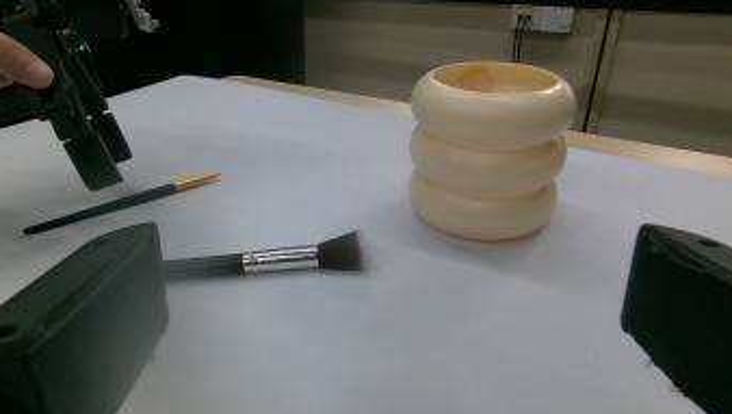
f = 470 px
* **nearer of the surface at (267, 144) and the surface at (187, 345):** The surface at (187, 345)
* **camera range to the surface at (5, 193):** 385 mm
* **estimated depth of the surface at (728, 367):** 72 mm
* **estimated 3D distance, the surface at (187, 345) to the surface at (5, 193):** 271 mm
